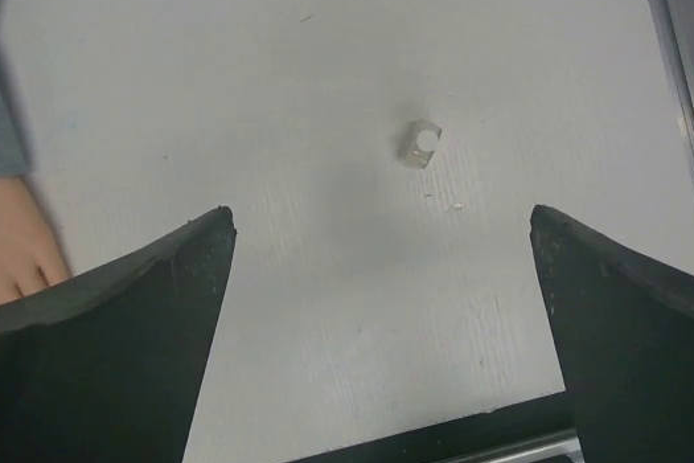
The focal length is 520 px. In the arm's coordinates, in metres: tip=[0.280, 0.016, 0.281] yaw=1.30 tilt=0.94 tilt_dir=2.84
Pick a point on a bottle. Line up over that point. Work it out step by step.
Bottle: at (421, 144)
Spot straight below the gripper: (370, 197)
Offset right in the picture ≈ 0.040 m
Offset up in the picture ≈ 0.042 m
Picture right, in the arm's axes = (cos(yaw), sin(yaw)) = (cos(1.30), sin(1.30)) = (0.267, 0.964)
Picture up, in the arm's axes = (-sin(yaw), cos(yaw)) = (-0.964, 0.267)
Move = offset right · picture right + offset up · picture up = 0.040 · (0.267, 0.964) + 0.042 · (-0.964, 0.267) = (-0.030, 0.050) m
Goal = tip + move = (0.280, 0.016) + (-0.030, 0.050) = (0.250, 0.066) m
Length of the move = √((-0.030)² + 0.050²) = 0.058 m
Lined up before the move (within 0.02 m)? 0.058 ≥ 0.02, so no
